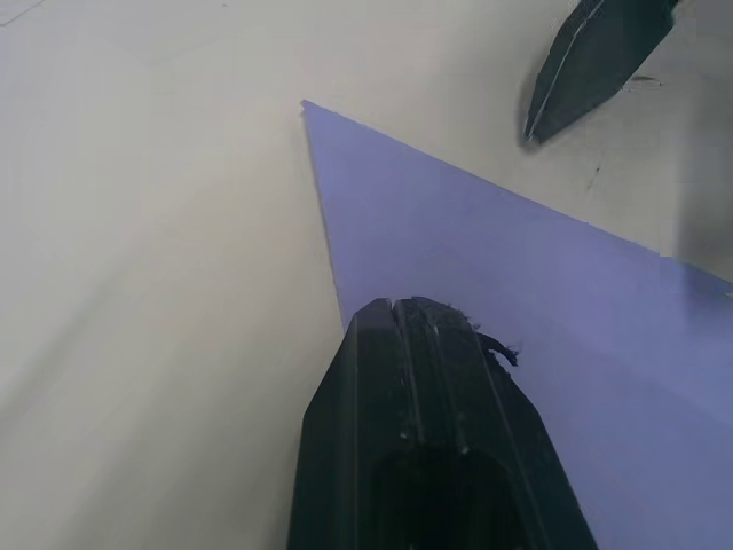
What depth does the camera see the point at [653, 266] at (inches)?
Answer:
4.2
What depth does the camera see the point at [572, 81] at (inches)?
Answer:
4.6
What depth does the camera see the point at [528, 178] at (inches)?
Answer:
4.8
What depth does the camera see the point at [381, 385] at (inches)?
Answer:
2.4
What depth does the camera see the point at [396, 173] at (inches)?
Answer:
4.6
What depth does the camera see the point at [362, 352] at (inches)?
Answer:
2.6
